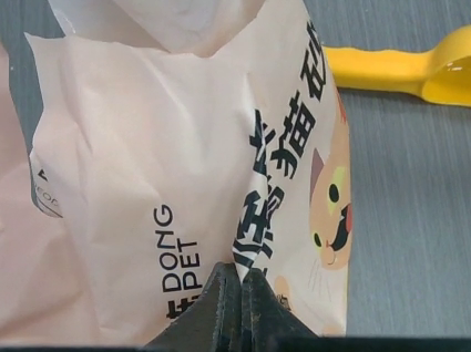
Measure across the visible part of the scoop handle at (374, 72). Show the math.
Physical size ~ 2.7 cm
Edge pixels: (373, 90), (377, 51)
Size in pixels = sqrt((377 - 373)**2 + (90 - 51)**2) = 39 px
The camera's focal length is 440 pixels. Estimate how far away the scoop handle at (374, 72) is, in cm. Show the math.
Depth = focal length * physical size / size in pixels = 440 * 2.7 / 39 = 30.5 cm
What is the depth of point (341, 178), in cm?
21.5
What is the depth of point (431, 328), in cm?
31.0
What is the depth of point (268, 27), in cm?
13.8
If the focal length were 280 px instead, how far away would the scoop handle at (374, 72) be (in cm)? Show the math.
Depth = focal length * physical size / size in pixels = 280 * 2.7 / 39 = 19.4 cm
